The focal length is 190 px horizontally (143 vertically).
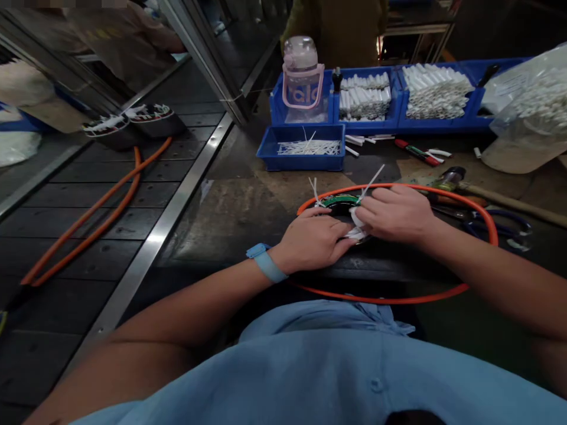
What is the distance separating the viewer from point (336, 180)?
16.39 inches

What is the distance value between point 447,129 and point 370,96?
0.219m

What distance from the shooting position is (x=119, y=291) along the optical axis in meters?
0.401

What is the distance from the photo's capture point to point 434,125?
0.386 metres

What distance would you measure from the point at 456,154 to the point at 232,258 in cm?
58.3

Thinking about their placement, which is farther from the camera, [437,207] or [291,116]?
[291,116]

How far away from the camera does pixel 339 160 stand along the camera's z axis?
0.409 m

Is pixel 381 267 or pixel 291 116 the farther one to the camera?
pixel 291 116

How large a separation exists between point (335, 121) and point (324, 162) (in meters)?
0.151

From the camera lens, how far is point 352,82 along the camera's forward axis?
1.535 ft

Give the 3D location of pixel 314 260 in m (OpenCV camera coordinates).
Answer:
(0.040, 0.082, 0.233)

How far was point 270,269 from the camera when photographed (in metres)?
0.237

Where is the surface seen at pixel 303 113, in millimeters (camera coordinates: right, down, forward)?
(58, -358, 499)

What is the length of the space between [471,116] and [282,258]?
1.901ft

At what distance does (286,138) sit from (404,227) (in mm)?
489

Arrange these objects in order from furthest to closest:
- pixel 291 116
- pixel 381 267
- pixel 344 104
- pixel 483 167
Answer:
pixel 291 116
pixel 344 104
pixel 483 167
pixel 381 267

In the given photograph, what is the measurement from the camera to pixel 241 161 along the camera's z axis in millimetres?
526

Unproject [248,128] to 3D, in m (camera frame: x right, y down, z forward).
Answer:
(-0.101, -0.343, 0.600)

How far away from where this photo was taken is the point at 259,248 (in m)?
0.259

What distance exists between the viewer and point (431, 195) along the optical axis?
12.53 inches

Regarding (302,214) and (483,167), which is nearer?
(302,214)

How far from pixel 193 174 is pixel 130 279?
0.329 metres

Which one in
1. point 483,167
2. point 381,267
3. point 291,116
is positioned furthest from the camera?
point 291,116
